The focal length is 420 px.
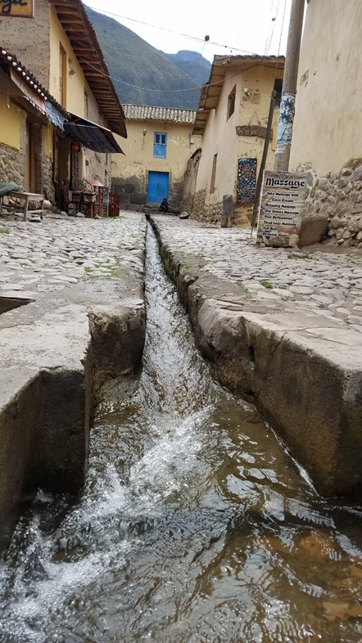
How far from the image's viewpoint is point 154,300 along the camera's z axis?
4258 millimetres

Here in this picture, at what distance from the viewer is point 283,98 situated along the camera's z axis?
801 centimetres

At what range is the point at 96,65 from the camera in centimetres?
1424

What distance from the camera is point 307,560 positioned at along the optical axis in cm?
124

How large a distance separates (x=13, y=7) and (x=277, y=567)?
1225 centimetres

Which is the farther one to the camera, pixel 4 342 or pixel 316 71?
pixel 316 71

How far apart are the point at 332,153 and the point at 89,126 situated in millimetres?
7886

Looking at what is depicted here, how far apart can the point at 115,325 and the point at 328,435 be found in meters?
1.28

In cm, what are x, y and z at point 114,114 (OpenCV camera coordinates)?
(-313, -969, 1945)

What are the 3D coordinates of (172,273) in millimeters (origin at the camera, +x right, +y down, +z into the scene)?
(-106, -592, 5129)

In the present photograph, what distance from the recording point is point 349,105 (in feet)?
19.9

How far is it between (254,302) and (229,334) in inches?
22.5

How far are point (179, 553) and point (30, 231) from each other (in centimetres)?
648

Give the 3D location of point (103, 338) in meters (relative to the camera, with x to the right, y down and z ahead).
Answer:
(-0.43, 0.09, 2.28)

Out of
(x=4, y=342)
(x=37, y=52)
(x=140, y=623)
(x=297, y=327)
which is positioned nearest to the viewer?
(x=140, y=623)

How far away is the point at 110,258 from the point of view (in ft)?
15.2

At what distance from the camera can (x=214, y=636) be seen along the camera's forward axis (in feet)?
3.28

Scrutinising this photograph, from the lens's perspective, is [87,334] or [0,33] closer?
[87,334]

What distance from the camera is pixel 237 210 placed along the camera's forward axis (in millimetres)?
12609

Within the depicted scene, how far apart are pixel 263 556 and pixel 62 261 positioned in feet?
11.7

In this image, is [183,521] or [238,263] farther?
[238,263]

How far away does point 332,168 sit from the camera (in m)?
6.61

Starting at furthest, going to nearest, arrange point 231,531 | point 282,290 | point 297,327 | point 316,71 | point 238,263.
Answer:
point 316,71, point 238,263, point 282,290, point 297,327, point 231,531
